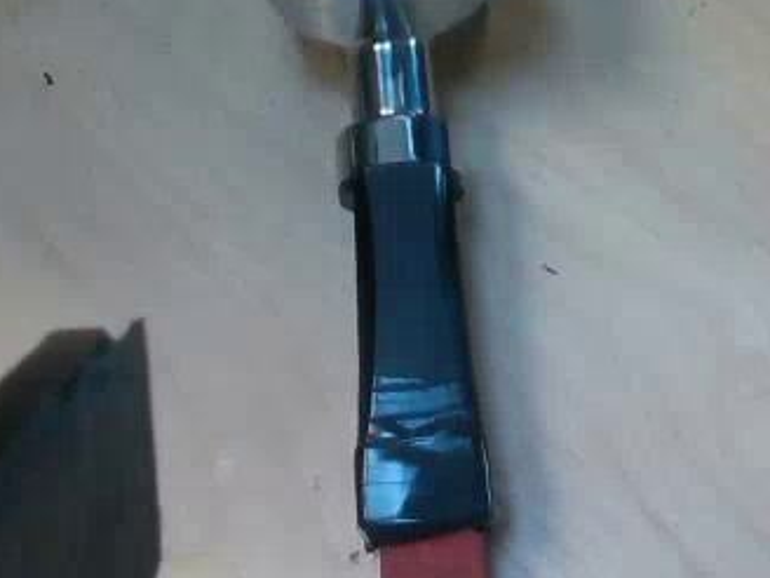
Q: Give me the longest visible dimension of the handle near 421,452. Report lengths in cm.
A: 7.1 cm
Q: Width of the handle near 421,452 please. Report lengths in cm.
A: 2.1 cm
